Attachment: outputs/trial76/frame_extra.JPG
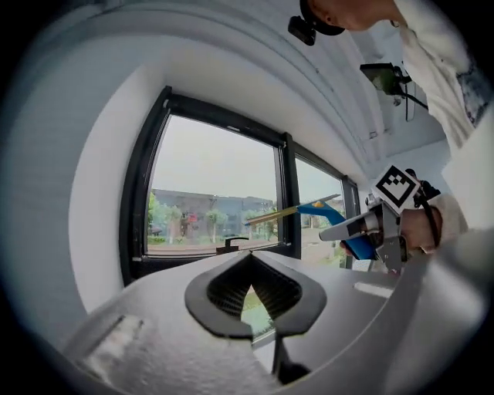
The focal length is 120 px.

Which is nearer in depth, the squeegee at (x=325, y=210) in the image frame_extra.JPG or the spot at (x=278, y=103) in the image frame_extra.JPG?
The squeegee at (x=325, y=210) in the image frame_extra.JPG
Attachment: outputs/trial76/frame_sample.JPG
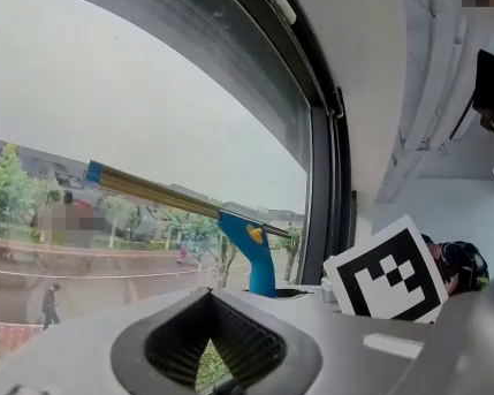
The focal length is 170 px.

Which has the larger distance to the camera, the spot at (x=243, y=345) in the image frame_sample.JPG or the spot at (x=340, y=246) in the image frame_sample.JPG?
The spot at (x=340, y=246) in the image frame_sample.JPG
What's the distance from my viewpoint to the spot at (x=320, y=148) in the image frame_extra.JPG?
40.7 inches
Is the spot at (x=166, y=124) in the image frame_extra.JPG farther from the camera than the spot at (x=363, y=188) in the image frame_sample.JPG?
No
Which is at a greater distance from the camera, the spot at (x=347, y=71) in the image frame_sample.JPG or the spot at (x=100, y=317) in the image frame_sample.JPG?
The spot at (x=347, y=71) in the image frame_sample.JPG
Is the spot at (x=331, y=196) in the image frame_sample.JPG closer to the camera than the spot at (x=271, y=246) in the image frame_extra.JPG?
Yes
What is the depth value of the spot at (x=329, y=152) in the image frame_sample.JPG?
21.4 inches
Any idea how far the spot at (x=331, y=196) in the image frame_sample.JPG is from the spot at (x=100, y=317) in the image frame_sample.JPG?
22.3 inches
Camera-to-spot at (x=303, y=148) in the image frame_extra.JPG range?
40.7 inches
